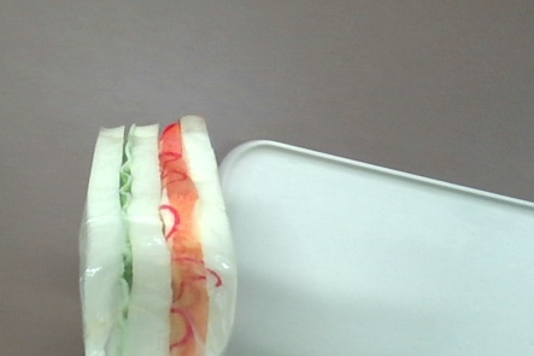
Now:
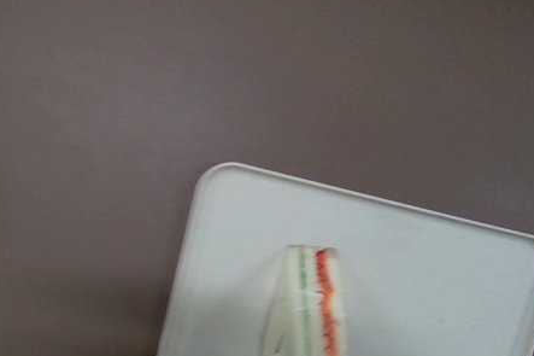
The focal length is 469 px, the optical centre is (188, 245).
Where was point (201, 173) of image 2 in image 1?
[225, 153]
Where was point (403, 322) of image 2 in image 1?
[484, 345]
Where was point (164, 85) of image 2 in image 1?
[176, 41]
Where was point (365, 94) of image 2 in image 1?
[440, 49]
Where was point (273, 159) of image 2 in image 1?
[317, 136]
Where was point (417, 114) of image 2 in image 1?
[510, 73]
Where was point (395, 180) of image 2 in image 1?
[478, 161]
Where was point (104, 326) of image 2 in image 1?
hidden
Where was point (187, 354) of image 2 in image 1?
out of view
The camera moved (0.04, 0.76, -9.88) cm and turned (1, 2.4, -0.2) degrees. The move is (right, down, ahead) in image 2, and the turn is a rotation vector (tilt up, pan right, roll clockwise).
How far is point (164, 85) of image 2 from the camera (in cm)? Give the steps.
Match in image 1: (176, 41)
Lens distortion: small
Corrected for the turn = (176, 41) rotated by (-1, -2.4, 0.2) degrees = (157, 50)
Disparity in y = 50 − 85 = -35 px
Pixels from centre = 50 − 245 = -195 px
Depth = (focal length × move down − pixels from centre × move ahead) ÷ disparity = (469 × 0.76 − (-195) × (-9.88)) ÷ (-35) = (356.44 − 1926.6) ÷ (-35) = -1570.16 ÷ (-35) = 44.9 cm
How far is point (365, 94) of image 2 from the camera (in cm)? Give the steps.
Match in image 1: (440, 49)
Lens distortion: small
Corrected for the turn = (440, 49) rotated by (-1, -2.4, 0.2) degrees = (414, 63)
Disparity in x = 414 − 365 = 49 px
Pixels from centre = 414 − 188 = 226 px
Depth = (focal length × move right − pixels from centre × move ahead) ÷ disparity = (469 × 0.04 − 226 × (-9.88)) ÷ 49 = (18.76 − (-2232.88)) ÷ 49 = 2251.64 ÷ 49 = 46.0 cm
